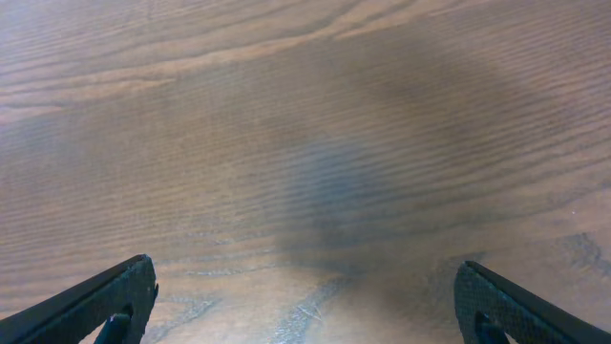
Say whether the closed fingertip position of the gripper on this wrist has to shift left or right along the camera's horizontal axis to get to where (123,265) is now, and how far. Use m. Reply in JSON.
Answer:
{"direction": "left", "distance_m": 0.048}

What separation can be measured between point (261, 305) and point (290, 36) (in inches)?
8.17

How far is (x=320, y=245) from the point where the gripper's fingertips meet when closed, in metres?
0.099

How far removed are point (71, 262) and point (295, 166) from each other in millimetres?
172

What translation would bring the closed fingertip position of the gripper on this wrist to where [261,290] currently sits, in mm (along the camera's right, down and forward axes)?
(-25, 39, 94)

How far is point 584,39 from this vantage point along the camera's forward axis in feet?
0.704

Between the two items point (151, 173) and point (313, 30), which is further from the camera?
point (313, 30)

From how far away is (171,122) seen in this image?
247 millimetres

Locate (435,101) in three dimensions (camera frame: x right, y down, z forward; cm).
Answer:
(9.3, -4.8, 21.6)

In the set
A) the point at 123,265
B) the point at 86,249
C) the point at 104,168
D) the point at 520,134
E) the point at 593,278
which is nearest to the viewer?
the point at 123,265

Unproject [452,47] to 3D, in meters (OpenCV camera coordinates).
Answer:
(0.112, -0.092, 0.230)

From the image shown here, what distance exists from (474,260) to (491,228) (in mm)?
22

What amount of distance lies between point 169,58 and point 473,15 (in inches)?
9.99

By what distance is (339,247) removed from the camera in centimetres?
19.0

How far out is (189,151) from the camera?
234 mm

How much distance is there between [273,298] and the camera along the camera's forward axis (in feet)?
0.610

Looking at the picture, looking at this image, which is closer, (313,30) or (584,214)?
(584,214)

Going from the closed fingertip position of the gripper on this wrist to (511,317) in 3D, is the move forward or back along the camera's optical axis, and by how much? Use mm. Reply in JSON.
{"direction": "back", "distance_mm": 26}

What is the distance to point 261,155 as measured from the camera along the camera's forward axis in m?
0.223

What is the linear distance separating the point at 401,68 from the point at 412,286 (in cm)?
15.3

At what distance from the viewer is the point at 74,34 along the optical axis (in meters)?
0.308

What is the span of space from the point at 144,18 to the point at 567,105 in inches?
14.09

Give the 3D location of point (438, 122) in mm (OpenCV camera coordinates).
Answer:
(92, -32, 210)

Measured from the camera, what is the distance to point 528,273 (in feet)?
0.552

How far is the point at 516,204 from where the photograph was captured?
0.598 feet

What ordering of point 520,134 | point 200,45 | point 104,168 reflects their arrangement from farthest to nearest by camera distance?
point 200,45 → point 104,168 → point 520,134

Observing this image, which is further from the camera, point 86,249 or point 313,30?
point 313,30
